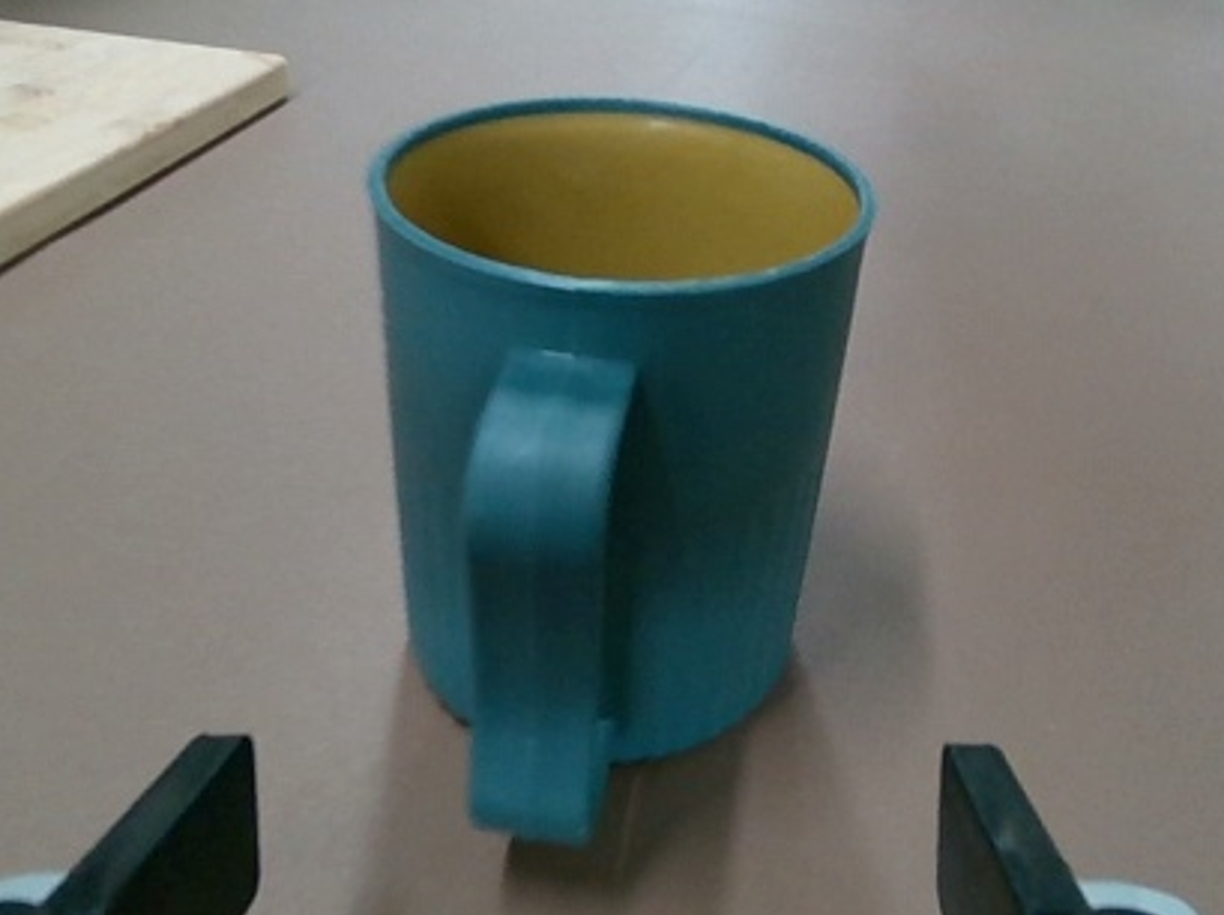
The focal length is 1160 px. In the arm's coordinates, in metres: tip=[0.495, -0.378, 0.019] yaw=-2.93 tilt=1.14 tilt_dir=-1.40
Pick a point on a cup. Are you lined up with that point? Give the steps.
Cup: at (617, 438)
Spot straight below the gripper: (603, 761)
Gap right in the image ≈ 0.000 m
Gap up in the image ≈ 0.008 m
Image right, in the arm's axes = (cos(yaw), sin(yaw)) = (cos(-2.93), sin(-2.93)) = (-0.978, -0.210)
Image up, in the arm's axes = (-sin(yaw), cos(yaw)) = (0.210, -0.978)
Move = gap right * image right + gap up * image up = 0.000 * (-0.978, -0.210) + 0.008 * (0.210, -0.978) = (0.002, -0.008) m
Goal = tip + move = (0.495, -0.378) + (0.002, -0.008) = (0.497, -0.386) m
Length of the move = sqrt(0.002^2 + (-0.008)^2) = 0.008 m
Lined up (within 0.02 m)? 0.008 < 0.02, so yes
